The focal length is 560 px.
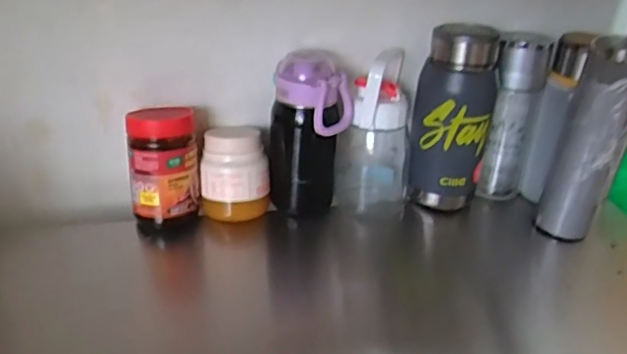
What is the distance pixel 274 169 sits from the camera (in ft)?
2.16

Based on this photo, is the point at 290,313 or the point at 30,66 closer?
the point at 30,66

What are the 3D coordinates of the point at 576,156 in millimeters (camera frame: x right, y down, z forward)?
(291, -23, 625)

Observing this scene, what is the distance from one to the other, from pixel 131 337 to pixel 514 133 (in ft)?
1.74

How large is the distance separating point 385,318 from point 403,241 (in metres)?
0.18

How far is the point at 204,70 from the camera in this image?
2.067 ft

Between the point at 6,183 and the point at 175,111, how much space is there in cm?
20.8

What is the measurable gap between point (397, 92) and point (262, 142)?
0.539 feet

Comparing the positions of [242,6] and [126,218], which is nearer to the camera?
[242,6]

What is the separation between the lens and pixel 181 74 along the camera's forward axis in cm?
62.8

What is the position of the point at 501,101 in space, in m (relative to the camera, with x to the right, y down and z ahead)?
(0.227, -0.091, 0.681)

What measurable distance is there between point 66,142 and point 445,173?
43.6 cm

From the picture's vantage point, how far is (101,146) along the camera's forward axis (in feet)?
2.10

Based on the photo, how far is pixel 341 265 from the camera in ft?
2.44

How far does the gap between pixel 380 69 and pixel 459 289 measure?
370 millimetres

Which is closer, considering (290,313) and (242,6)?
(242,6)

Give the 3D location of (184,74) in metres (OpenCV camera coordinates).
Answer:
(-0.144, -0.113, 0.629)

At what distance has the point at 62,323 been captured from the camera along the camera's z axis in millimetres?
668

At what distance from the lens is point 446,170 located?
0.67m

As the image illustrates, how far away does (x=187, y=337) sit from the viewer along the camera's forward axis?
0.70 m

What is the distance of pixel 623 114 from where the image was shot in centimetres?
58.4
